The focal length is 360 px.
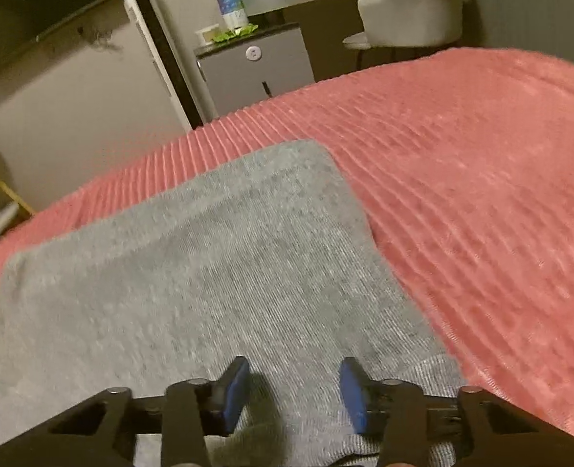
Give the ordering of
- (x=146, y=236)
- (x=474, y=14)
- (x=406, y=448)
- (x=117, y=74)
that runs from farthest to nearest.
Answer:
(x=117, y=74)
(x=474, y=14)
(x=146, y=236)
(x=406, y=448)

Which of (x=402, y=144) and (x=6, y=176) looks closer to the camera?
(x=402, y=144)

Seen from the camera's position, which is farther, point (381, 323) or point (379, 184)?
point (379, 184)

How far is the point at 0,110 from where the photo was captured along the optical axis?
4.741ft

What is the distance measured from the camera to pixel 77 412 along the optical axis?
6.9cm

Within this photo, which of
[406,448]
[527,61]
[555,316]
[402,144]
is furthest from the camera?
[527,61]

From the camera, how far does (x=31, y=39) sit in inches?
50.37

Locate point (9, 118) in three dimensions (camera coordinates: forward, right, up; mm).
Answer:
(1487, -1493, 680)

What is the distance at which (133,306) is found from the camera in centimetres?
22.5

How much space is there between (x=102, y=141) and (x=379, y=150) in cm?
182.7

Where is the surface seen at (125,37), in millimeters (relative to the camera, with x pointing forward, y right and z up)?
(1519, -802, 1013)

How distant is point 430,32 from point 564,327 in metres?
1.392

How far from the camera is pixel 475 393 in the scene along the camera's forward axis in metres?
0.080

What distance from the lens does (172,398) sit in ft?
0.270

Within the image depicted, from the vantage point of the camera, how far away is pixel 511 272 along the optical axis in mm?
189

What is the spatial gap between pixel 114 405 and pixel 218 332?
0.398 feet

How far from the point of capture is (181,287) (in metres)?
0.225

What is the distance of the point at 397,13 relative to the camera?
1.144 metres

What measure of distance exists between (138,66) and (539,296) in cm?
192.8

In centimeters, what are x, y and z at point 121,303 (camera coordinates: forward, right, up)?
(22.9, -11.4, -4.6)

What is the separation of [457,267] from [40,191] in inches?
85.84

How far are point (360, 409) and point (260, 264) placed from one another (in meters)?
0.135

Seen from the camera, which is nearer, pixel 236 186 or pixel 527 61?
pixel 236 186
